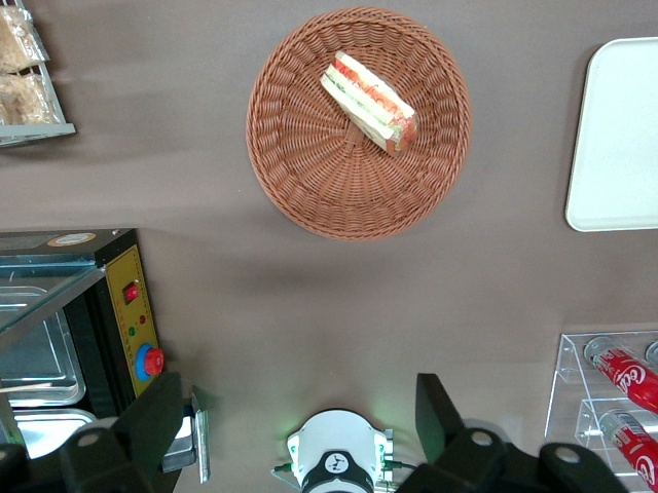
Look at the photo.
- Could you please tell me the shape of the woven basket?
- Round
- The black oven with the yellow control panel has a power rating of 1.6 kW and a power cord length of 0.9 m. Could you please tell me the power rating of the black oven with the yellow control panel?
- 1.6 kW
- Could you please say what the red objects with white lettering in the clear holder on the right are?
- They are red drink bottles with white lettering.
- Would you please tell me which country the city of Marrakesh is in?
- Marrakesh is in Morocco.
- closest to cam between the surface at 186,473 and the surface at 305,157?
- That would be the surface at 305,157.
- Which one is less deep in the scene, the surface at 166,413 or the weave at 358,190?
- Going with the surface at 166,413.
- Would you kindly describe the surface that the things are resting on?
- They are resting on a plain, smooth grey surface.
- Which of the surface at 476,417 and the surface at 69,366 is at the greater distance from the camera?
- The surface at 476,417 is the farther one.
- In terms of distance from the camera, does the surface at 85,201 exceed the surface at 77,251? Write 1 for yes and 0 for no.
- 1
